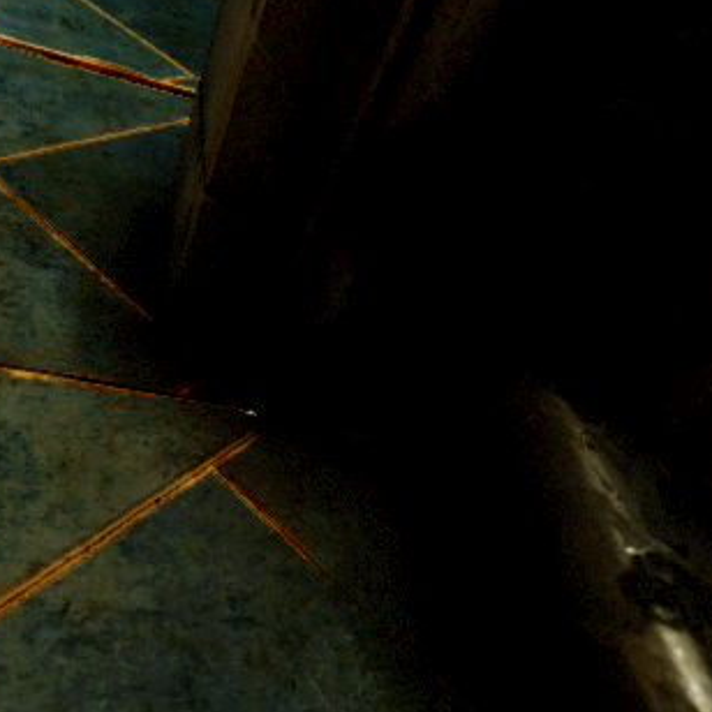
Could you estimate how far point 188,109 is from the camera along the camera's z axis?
6.10 ft

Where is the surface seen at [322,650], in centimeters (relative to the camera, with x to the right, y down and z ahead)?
(-5, 37, 89)

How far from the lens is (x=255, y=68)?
0.92 metres

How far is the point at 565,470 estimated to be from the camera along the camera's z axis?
35.2 inches

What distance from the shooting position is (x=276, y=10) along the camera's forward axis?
2.89 ft

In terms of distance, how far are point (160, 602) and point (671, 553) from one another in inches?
22.4

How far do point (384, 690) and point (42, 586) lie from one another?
1.41 ft

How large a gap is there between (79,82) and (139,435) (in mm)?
1121

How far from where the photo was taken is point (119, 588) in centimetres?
83

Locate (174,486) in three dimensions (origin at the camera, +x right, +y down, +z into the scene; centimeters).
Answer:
(-25, 18, 97)

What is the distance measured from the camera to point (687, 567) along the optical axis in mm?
837

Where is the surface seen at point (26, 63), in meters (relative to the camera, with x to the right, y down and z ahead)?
(-0.79, -0.69, 1.71)

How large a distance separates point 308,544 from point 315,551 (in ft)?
0.04

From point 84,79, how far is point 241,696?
59.9 inches

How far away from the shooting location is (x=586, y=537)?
830mm

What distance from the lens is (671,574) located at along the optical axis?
32.2 inches

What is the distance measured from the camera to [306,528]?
3.34 ft
